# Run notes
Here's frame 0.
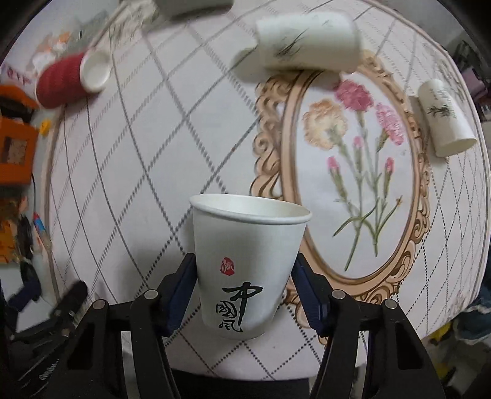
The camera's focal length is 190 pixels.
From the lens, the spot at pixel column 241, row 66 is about 15.5 centimetres away.
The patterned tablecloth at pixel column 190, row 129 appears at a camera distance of 15.8 centimetres.
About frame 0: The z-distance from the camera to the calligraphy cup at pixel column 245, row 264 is 8.1 centimetres.
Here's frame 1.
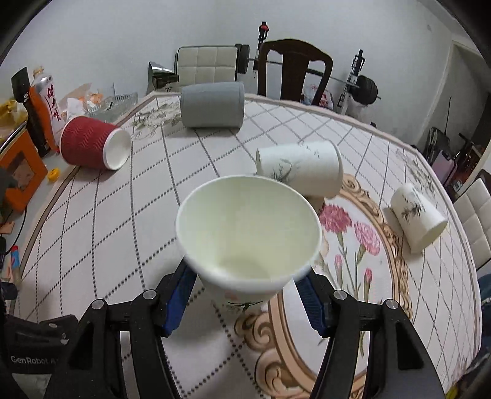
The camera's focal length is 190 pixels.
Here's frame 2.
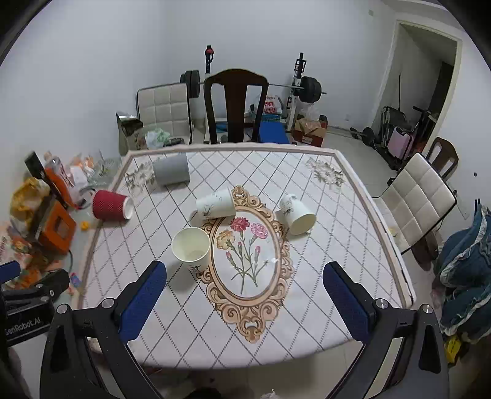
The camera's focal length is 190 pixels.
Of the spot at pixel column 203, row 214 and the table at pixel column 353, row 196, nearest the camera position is the spot at pixel column 203, row 214.
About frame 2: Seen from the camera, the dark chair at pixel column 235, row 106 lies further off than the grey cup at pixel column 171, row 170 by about 64.4 centimetres.
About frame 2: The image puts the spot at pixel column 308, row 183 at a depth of 60.0 centimetres.
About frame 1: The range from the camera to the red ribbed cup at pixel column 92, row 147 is 18.7 centimetres.
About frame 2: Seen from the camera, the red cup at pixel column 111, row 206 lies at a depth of 41.4 centimetres.
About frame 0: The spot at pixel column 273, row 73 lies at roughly 15.3 centimetres from the camera.
